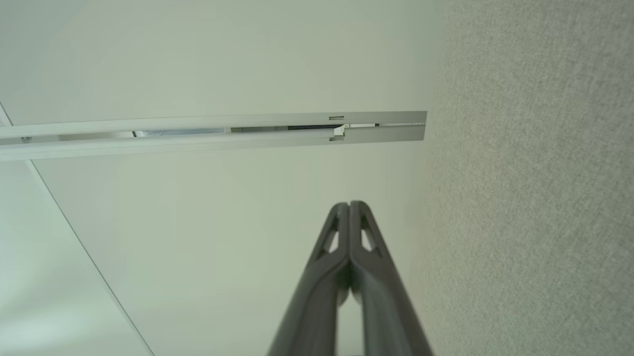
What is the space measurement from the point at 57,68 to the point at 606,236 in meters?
0.921

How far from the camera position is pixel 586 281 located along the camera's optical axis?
15.1 centimetres

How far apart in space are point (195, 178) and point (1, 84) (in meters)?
0.449

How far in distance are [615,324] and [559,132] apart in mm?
101

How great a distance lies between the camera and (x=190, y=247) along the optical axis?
0.955 meters

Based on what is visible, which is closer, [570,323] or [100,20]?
[570,323]

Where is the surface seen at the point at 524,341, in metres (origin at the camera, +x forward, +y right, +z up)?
(0.201, 0.141, -0.112)

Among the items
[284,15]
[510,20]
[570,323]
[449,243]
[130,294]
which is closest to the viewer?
[570,323]

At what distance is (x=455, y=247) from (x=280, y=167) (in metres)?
0.568

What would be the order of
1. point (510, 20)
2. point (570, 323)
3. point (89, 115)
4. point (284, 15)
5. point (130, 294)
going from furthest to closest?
point (130, 294), point (89, 115), point (284, 15), point (510, 20), point (570, 323)

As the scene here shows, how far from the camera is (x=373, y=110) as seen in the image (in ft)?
2.414

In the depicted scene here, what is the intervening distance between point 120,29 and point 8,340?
129.1 cm

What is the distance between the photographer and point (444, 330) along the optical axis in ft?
1.117

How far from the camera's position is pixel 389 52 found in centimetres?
66.8

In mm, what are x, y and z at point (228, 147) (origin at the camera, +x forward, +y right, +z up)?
(788, -212, 72)

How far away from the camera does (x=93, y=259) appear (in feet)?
3.216

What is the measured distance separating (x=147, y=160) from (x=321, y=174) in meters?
0.430

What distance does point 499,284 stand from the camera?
0.229m

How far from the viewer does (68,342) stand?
1.199 metres

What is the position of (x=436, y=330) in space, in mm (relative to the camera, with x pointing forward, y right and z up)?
(366, 144, -184)

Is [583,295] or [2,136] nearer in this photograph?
[583,295]

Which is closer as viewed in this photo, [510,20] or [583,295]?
[583,295]

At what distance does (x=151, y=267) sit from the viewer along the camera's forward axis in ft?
3.278
